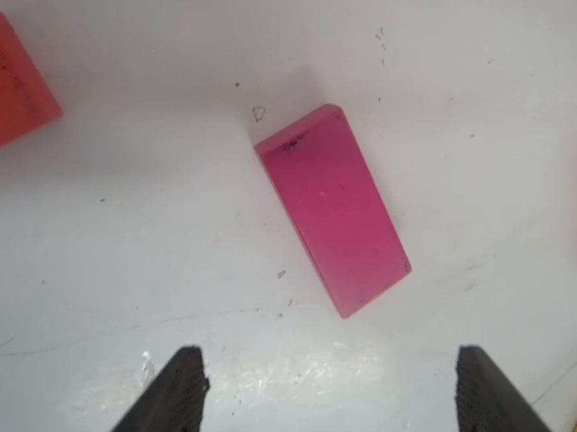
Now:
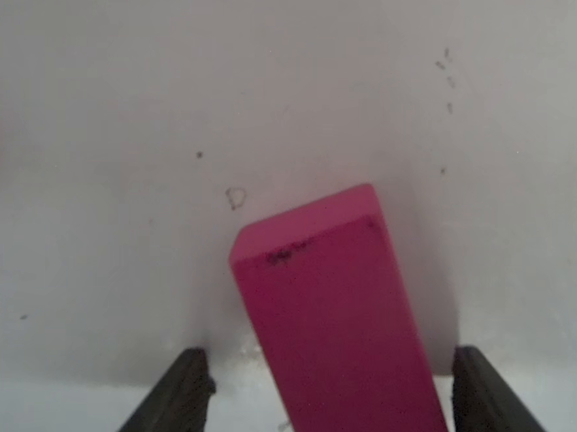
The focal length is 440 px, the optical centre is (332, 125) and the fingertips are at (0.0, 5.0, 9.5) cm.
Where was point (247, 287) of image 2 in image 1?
[271, 165]
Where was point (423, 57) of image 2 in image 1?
[367, 31]
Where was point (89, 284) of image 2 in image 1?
[157, 170]
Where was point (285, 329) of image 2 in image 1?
[297, 190]
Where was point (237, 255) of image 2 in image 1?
[263, 147]
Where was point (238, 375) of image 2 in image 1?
[260, 234]
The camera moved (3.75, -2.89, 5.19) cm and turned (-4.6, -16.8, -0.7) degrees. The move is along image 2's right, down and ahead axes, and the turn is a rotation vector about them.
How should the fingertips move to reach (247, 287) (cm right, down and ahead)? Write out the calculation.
Match in image 1: (271, 165)
Lens distortion: small
Corrected for the turn = (271, 165) rotated by (4.6, 16.8, 0.7) degrees = (401, 129)
Disparity in y = 129 - 287 = -158 px
Pixels from centre = 129 - 125 = 4 px
Depth = (focal length * move down - pixels from centre * move ahead) / disparity = (440 * (-2.89) - 4 * 5.19) / (-158) = (-1271.6 - 20.76) / (-158) = -1292.36 / (-158) = 8.2 cm
Right of the camera ~ -1.6 cm
Down from the camera ~ 2.8 cm
Offset = (right, down, depth) - fingertips = (-1.6, 2.8, 8.2) - (0.0, 5.0, 9.5) = (-1.6, -2.2, -1.3) cm
Is that point where the fingertips would close? no
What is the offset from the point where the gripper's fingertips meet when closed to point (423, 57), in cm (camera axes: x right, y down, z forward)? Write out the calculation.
Match in image 1: (367, 31)
Lens distortion: small
Corrected for the turn = (367, 31) rotated by (4.6, 16.8, 0.7) degrees = (508, -14)
Disparity in x = 508 - 423 = 85 px
Pixels from centre = 508 - 332 = 176 px
Depth = (focal length * move right - pixels from centre * move ahead) / disparity = (440 * 3.75 - 176 * 5.19) / 85 = (1650 - 913.44) / 85 = 736.56 / 85 = 8.7 cm
Right of the camera = (x - centre x) * depth / focal length = (423 - 332) * 8.7 / 440 = 1.8 cm
Down from the camera = (y - centre y) * depth / focal length = (57 - 125) * 8.7 / 440 = -1.3 cm
Offset = (right, down, depth) - fingertips = (1.8, -1.3, 8.7) - (0.0, 5.0, 9.5) = (1.8, -6.3, -0.8) cm
Is that point where the fingertips would close? no
